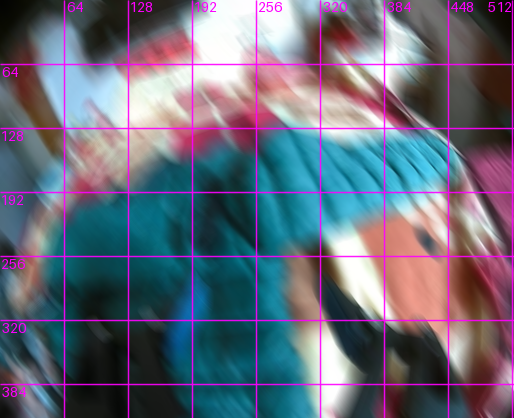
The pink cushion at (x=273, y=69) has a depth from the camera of 70.2 centimeters.
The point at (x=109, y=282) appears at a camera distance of 17.7 centimeters.
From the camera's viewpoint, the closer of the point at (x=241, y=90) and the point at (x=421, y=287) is the point at (x=421, y=287).
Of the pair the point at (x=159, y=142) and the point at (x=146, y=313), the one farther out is the point at (x=159, y=142).
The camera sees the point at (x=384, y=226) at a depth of 20.7 centimeters.
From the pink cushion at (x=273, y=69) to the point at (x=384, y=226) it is 89.1 centimeters.
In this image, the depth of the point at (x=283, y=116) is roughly 41.3 centimeters.
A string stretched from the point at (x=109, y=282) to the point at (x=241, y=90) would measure 91.7 centimeters.
